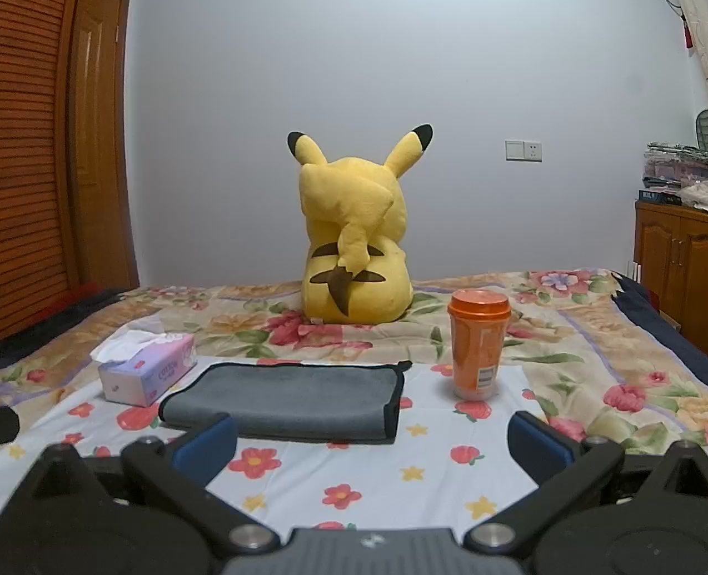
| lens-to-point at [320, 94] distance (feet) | 5.7 |
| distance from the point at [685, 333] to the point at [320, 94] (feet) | 6.1 |
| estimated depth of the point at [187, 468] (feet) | 0.3 |
